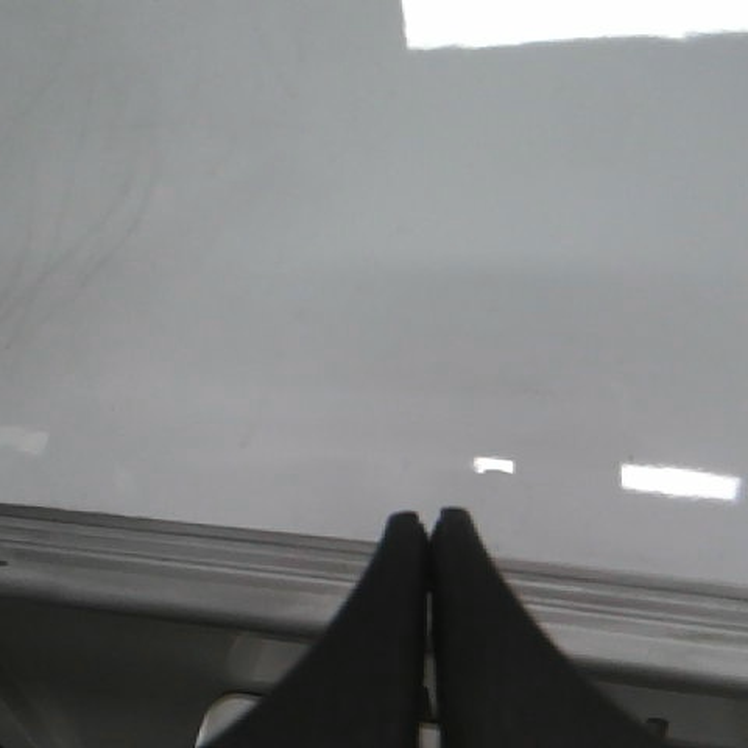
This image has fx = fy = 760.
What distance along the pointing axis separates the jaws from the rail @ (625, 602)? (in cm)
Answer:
3.0
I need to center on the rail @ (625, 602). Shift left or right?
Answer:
right
